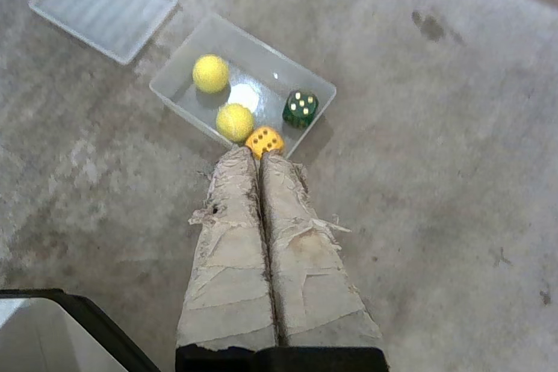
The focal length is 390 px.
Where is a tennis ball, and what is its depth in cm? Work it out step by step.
Position in the image: (209, 70)
Endpoints: (210, 55), (210, 93)
Apparent size = 93 - 55 = 38 px
Real size ≈ 6.6 cm
Depth = focal length * real size / apparent size = 390 * 6.6 / 38 = 67.7 cm
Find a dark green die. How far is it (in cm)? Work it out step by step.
Position in the image: (300, 108)
Endpoints: (294, 125), (307, 91)
Apparent size = sqrt((307 - 294)^2 + (125 - 91)^2) = 36 px
Real size ≈ 6.1 cm
Depth = focal length * real size / apparent size = 390 * 6.1 / 36 = 66.1 cm
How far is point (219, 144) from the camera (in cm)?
69.6
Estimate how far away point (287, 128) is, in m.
0.687
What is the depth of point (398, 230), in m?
0.632
